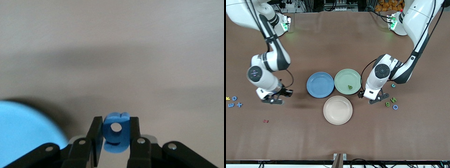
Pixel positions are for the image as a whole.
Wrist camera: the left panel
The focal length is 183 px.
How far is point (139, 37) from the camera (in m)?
0.245
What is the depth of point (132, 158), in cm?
9.3
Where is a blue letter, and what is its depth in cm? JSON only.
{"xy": [115, 132], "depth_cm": 15.1}
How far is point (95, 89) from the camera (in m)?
0.259
